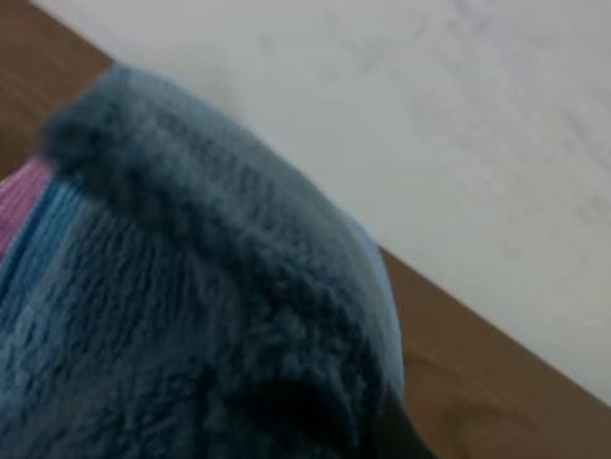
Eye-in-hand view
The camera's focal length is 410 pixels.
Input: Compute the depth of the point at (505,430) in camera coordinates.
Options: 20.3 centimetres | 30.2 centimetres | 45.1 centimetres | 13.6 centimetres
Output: 30.2 centimetres
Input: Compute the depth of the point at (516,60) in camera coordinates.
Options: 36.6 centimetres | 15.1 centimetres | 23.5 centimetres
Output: 23.5 centimetres
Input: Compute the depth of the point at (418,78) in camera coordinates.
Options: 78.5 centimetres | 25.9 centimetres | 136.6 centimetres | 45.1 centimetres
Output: 25.9 centimetres
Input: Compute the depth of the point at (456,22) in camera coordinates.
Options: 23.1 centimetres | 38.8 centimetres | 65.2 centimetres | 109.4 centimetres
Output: 23.1 centimetres
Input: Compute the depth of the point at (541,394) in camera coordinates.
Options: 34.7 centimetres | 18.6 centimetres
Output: 34.7 centimetres
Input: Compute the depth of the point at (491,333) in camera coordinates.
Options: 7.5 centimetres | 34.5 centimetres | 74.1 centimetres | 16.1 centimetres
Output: 34.5 centimetres
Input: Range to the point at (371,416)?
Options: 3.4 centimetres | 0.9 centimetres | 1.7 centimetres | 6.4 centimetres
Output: 6.4 centimetres
